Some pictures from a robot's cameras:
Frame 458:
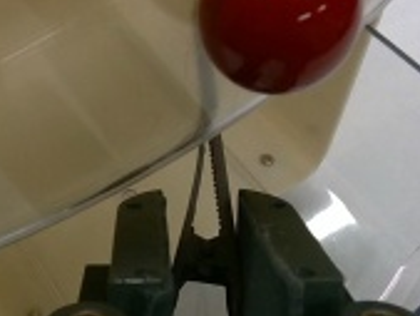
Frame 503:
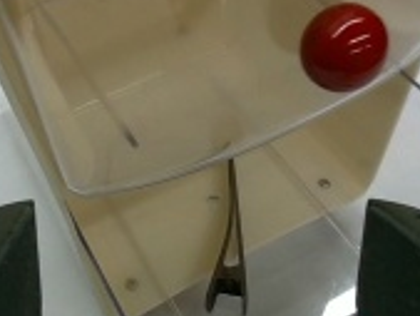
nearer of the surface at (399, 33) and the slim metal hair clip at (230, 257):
the surface at (399, 33)
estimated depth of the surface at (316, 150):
253 mm
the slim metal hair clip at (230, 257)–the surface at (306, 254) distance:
41 mm
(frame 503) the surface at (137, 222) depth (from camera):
230 mm
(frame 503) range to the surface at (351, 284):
233 mm
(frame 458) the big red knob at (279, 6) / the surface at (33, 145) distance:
153 mm
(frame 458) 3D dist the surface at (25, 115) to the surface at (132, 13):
64 mm
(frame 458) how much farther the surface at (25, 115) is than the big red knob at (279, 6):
142 mm
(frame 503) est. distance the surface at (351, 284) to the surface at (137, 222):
95 mm
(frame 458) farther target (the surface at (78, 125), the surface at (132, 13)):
the surface at (132, 13)
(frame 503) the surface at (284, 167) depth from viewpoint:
249 mm
